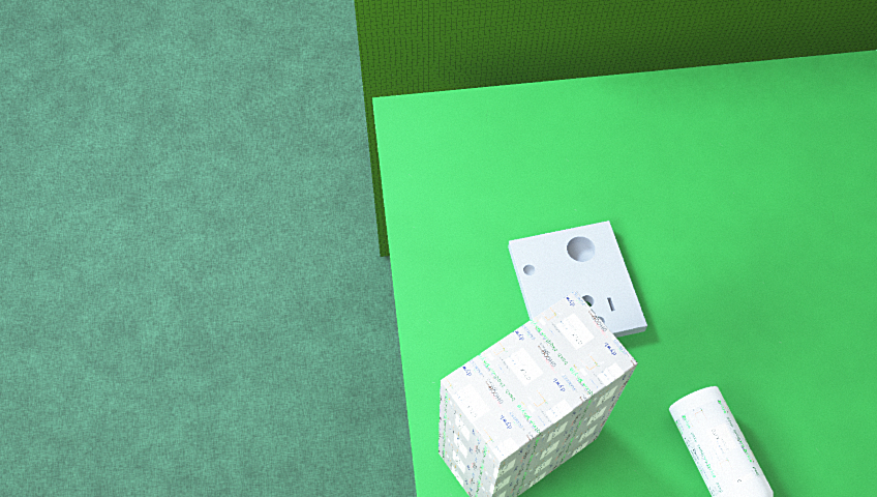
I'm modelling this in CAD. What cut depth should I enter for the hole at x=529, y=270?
0.006 m
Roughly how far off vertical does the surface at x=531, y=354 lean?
90°
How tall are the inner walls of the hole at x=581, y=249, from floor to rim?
0.014 m
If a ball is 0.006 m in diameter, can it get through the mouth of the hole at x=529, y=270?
Yes
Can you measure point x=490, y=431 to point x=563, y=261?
0.351 m
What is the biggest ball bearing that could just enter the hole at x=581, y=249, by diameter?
0.033 m
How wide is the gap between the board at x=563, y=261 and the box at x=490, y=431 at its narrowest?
0.028 m
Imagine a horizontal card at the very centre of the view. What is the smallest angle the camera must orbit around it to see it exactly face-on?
28°
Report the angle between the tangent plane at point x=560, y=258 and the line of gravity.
90°
